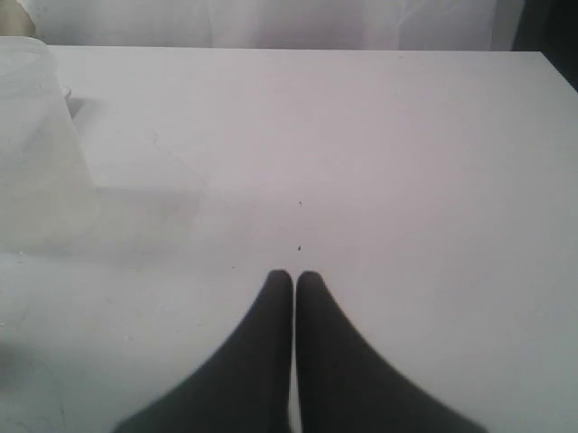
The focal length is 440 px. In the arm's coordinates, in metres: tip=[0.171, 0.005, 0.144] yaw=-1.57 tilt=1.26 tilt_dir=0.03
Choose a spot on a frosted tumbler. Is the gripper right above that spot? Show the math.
Frosted tumbler: pixel (41, 145)
Where the gripper would land: below the image
Gap right in the image: about -0.171 m
Gap up in the image: about 0.187 m
Image right, in the arm's axes = (cos(yaw), sin(yaw)) = (cos(-1.57), sin(-1.57)) = (0.001, -1.000)
Image up, in the arm's axes = (-sin(yaw), cos(yaw)) = (1.000, 0.001)
Move = gap right * image right + gap up * image up = -0.171 * (0.001, -1.000) + 0.187 * (1.000, 0.001) = (0.187, 0.171) m
New position = tip + move = (0.171, 0.005) + (0.187, 0.171) = (0.358, 0.176) m
Length of the move = sqrt(0.187^2 + 0.171^2) = 0.253 m
Lined up (within 0.02 m)? 0.253 >= 0.02, so no
